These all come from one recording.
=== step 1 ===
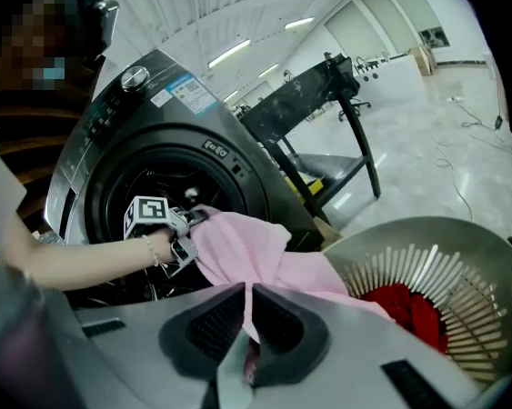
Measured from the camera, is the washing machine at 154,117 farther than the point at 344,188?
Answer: no
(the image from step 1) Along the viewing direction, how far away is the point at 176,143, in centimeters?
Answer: 26.4
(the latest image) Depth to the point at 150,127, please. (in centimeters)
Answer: 22.8
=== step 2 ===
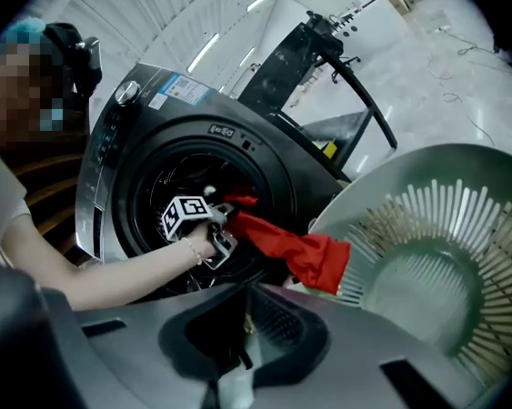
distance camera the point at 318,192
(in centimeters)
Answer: 40.7
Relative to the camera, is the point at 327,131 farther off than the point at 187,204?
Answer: yes
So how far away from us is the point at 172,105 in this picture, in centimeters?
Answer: 24.7
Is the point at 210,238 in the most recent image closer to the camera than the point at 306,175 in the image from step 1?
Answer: yes
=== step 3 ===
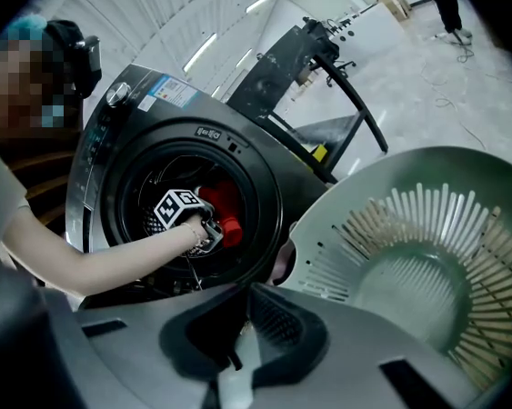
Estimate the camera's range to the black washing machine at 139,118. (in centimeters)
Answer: 23.0
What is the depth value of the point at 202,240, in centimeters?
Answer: 29.5
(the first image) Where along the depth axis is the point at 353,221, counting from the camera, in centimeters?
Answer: 82.2
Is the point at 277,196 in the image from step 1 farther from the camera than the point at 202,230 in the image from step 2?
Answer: yes
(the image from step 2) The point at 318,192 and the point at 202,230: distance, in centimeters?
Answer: 34.4
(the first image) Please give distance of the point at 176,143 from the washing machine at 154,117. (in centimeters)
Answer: 7.4
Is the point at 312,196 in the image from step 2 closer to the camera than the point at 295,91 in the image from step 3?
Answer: yes
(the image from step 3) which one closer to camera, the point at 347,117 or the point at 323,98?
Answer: point at 347,117
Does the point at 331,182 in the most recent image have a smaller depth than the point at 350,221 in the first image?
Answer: yes
